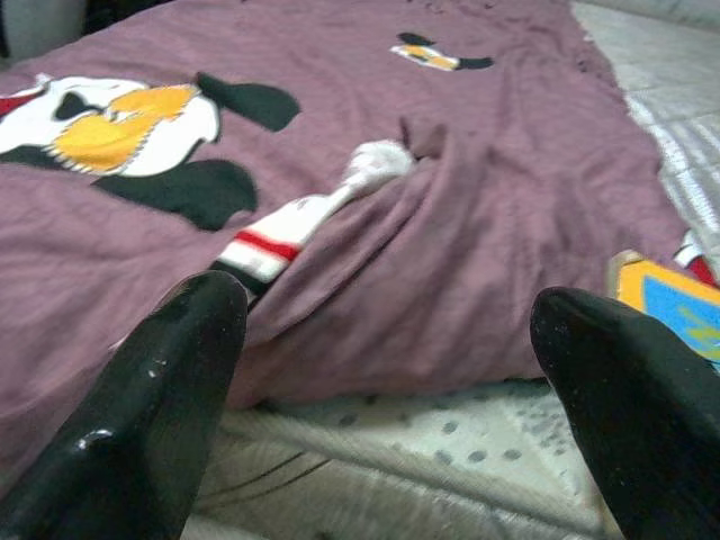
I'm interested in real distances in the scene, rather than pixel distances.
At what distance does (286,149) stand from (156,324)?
0.28 m

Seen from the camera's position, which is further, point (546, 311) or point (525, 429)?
point (525, 429)

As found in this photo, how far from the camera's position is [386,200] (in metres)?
0.18

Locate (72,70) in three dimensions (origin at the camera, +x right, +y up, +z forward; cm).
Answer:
(-24.7, 16.9, 38.7)

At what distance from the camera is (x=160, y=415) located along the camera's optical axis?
0.06 m

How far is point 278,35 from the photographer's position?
551 mm

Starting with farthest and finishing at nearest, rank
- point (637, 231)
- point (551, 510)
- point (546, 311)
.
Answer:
point (637, 231), point (551, 510), point (546, 311)

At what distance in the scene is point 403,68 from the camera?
20.82 inches

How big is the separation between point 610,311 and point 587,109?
50.9 cm

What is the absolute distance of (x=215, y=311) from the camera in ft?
0.27

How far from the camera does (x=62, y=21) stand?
2.684 ft

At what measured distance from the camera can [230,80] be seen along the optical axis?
1.382 ft

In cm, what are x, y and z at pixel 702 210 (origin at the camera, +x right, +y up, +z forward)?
(31.8, 5.5, 42.9)

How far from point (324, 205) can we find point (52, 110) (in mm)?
269

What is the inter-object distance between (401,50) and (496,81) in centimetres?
13.2

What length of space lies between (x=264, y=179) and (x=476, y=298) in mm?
165

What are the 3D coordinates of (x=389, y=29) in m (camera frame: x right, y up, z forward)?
(0.037, 0.335, 0.639)

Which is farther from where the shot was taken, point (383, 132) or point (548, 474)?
point (383, 132)

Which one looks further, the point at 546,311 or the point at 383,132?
the point at 383,132

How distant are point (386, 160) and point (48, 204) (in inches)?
6.50

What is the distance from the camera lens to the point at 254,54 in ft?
1.60

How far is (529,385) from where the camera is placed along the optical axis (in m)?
0.24

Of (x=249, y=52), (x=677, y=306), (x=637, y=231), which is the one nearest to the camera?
(x=677, y=306)
